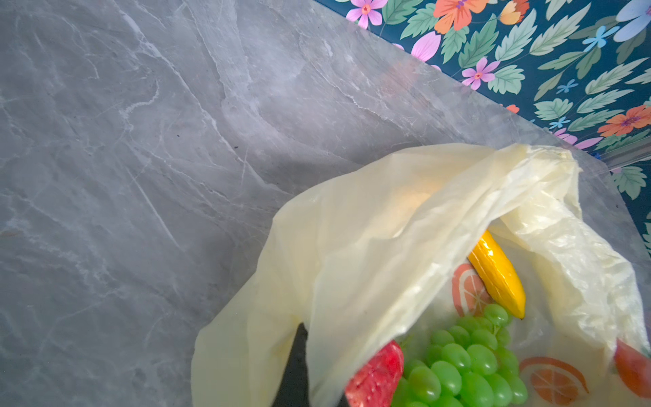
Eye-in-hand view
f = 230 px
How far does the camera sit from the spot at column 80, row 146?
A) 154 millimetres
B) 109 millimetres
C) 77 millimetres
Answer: A
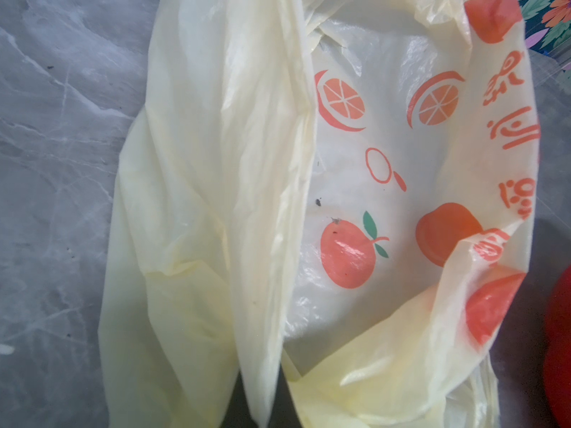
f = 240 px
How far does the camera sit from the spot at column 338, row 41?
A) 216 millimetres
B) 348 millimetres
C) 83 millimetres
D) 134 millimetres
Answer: A
